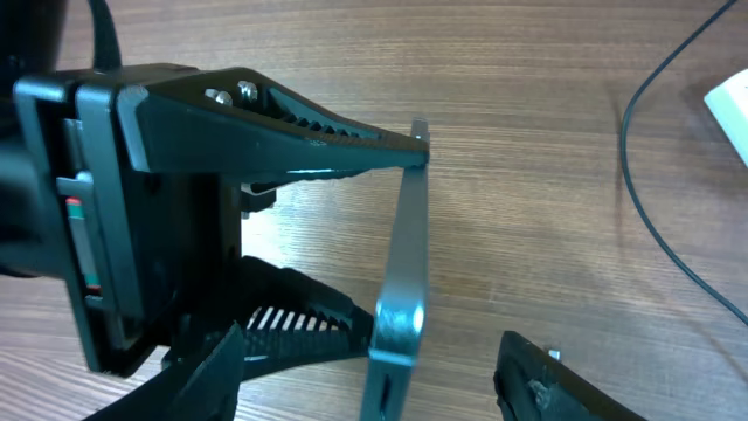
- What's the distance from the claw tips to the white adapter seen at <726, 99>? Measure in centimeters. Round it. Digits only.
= 38
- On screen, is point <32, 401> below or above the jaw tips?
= below
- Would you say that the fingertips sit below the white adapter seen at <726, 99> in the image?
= yes
